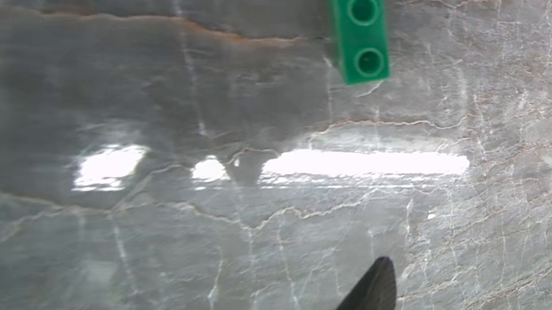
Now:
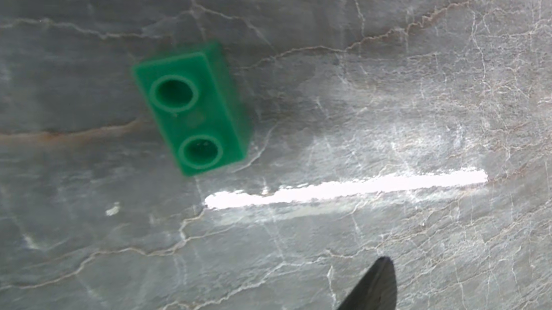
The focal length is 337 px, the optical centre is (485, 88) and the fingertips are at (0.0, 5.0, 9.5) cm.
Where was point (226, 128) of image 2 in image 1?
[384, 49]
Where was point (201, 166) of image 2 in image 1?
[367, 75]
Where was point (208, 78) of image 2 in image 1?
[380, 4]
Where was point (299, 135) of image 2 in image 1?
[410, 74]
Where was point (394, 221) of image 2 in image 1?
[464, 167]
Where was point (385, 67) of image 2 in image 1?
[480, 27]
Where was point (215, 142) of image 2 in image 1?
[379, 57]
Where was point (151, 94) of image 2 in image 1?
[348, 7]
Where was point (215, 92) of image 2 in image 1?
[382, 17]
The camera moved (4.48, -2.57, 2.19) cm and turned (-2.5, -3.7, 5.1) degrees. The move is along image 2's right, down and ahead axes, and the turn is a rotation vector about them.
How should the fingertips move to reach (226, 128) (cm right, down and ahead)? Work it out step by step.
In image 1: (384, 49)
Lens distortion: small
Corrected for the turn = (384, 49) rotated by (2.5, 3.7, -5.1) degrees = (403, 43)
Parallax in x = 403 - 226 = 177 px
Pixels from centre = 403 - 485 = -82 px
Depth = (focal length · move right - pixels from centre · move ahead) / parallax = (337 · 4.48 - (-82) · 2.19) / 177 = (1509.76 - (-179.58)) / 177 = 1689.34 / 177 = 9.5 cm
Right of the camera = (x - centre x) · depth / focal length = (226 - 485) · 9.5 / 337 = -7.3 cm
Down from the camera = (y - centre y) · depth / focal length = (128 - 88) · 9.5 / 337 = 1.1 cm
From the fingertips = (right, down, depth) - fingertips = (-7.3, 1.1, 9.5) - (0.0, 5.0, 9.5) = (-7.3, -3.9, 0.0) cm
Would closing now pinch that exact spot? no
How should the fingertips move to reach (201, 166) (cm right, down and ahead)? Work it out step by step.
In image 1: (367, 75)
Lens distortion: small
Corrected for the turn = (367, 75) rotated by (2.5, 3.7, -5.1) degrees = (389, 70)
Parallax in x = 389 - 201 = 188 px
Pixels from centre = 389 - 485 = -96 px
Depth = (focal length · move right - pixels from centre · move ahead) / parallax = (337 · 4.48 - (-96) · 2.19) / 188 = (1509.76 - (-210.24)) / 188 = 1720 / 188 = 9.1 cm
Right of the camera = (x - centre x) · depth / focal length = (201 - 485) · 9.1 / 337 = -7.7 cm
Down from the camera = (y - centre y) · depth / focal length = (166 - 88) · 9.1 / 337 = 2.1 cm
From the fingertips = (right, down, depth) - fingertips = (-7.7, 2.1, 9.1) - (0.0, 5.0, 9.5) = (-7.7, -2.9, -0.4) cm
Would closing now pinch that exact spot? no
